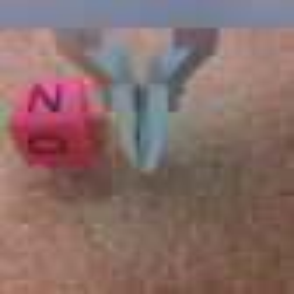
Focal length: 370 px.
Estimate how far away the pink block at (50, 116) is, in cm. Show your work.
Actual span ~ 4.5 cm
Opposite edges: (50, 78), (50, 162)
Span in pixels = 162 - 78 = 84 px
Depth = focal length * actual span / span in pixels = 370 * 4.5 / 84 = 19.8 cm
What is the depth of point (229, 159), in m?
0.205
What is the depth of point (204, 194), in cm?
19.3
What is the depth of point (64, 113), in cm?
18.6
